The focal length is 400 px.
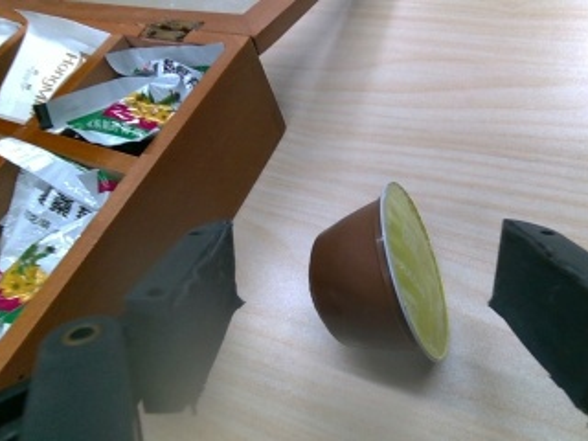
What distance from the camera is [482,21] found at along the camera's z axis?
7.80 inches

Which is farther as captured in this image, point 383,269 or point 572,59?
point 572,59

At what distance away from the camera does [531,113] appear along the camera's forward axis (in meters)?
0.162

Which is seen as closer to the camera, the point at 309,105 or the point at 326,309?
the point at 326,309

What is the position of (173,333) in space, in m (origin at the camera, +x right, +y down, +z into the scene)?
(-0.020, 0.019, 0.069)

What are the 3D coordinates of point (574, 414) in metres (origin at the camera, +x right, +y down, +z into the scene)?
(0.081, 0.056, 0.108)

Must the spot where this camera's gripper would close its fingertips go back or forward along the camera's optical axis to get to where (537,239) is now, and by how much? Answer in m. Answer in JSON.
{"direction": "back", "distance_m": 0.032}

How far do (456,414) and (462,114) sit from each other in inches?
4.81

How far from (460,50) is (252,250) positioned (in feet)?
0.464

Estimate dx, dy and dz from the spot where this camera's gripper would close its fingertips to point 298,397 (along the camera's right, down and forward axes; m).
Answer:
(-0.017, 0.052, 0.021)

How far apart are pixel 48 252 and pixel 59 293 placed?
26 millimetres

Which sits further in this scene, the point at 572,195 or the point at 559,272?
the point at 572,195

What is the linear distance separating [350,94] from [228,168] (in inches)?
2.95

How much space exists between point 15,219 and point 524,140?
20.0 cm

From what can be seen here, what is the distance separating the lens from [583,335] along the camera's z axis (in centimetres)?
6.6

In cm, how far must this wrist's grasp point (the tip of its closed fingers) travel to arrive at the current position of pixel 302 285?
4.8

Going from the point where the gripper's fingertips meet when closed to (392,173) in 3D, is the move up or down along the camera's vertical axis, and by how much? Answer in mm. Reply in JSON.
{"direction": "up", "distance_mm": 26}

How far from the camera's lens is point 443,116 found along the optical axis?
6.85 inches

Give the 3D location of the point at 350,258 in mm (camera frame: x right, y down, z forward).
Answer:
(15, 10, 106)

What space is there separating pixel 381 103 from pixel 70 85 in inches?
5.24

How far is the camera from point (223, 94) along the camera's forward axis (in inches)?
5.92

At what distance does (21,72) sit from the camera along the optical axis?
0.655 feet

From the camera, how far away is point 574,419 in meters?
0.108

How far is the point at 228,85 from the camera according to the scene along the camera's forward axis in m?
0.152

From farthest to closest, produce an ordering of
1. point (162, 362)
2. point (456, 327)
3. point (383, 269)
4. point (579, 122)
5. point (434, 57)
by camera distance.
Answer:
1. point (434, 57)
2. point (579, 122)
3. point (456, 327)
4. point (383, 269)
5. point (162, 362)

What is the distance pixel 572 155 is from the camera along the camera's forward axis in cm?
14.7

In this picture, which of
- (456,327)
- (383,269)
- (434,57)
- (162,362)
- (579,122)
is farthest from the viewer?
(434,57)
